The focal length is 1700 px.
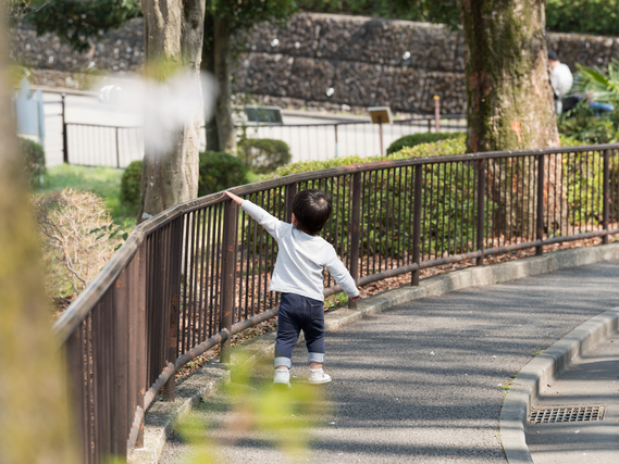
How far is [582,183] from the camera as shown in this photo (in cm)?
1926

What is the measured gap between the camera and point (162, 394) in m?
9.23

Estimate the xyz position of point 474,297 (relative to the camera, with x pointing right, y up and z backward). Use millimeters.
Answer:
(1456, -575, -14972)

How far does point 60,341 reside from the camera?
429 cm

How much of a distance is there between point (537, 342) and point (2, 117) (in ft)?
34.7

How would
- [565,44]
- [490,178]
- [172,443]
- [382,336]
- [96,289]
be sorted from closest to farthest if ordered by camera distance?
[96,289]
[172,443]
[382,336]
[490,178]
[565,44]

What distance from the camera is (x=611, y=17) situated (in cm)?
5544

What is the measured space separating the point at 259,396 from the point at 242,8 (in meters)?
29.2

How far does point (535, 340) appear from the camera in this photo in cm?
1228

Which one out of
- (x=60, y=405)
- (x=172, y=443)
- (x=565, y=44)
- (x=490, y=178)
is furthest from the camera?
(x=565, y=44)

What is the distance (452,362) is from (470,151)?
870 centimetres

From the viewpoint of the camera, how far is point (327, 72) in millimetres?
63092

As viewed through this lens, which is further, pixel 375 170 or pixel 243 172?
pixel 243 172

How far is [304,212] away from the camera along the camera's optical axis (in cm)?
978

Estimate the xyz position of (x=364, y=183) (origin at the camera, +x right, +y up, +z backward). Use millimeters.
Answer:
(466, 411, -14272)

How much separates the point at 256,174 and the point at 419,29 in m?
25.5

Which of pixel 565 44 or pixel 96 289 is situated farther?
pixel 565 44

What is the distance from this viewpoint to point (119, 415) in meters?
6.67

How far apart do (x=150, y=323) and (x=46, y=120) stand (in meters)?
44.9

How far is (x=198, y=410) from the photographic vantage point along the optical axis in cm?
914

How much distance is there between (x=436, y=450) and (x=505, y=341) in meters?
3.87

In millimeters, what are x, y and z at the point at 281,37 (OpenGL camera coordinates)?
(-1071, 7371, -64378)

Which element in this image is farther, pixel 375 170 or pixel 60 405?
pixel 375 170
